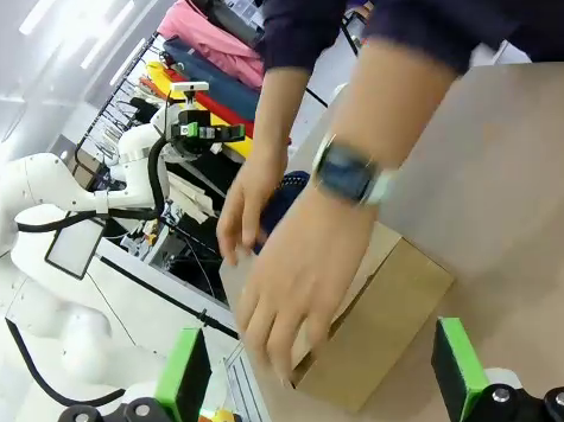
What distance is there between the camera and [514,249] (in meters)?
0.364

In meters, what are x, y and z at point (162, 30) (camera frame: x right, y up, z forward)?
(-0.607, 0.894, 1.959)

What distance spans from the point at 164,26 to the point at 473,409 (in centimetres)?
218.6

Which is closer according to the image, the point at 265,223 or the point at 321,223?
the point at 321,223

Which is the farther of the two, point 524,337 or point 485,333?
point 485,333

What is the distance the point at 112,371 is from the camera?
80.1 centimetres

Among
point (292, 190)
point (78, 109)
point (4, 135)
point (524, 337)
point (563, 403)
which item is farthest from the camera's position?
point (78, 109)

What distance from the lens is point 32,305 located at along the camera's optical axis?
31.77 inches

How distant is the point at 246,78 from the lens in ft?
6.788

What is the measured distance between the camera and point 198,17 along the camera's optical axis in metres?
1.949

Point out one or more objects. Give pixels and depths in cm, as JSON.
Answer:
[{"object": "box", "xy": [388, 311], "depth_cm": 39.6}]

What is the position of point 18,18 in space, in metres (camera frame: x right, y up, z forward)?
(-1.931, 1.374, 2.484)

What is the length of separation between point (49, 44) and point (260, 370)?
12.697 ft

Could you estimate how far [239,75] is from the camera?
2058 millimetres

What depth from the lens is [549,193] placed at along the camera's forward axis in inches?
14.09

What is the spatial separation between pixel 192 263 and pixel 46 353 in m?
2.321

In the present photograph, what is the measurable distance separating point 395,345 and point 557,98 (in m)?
0.331

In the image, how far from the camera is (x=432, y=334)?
39.6 cm
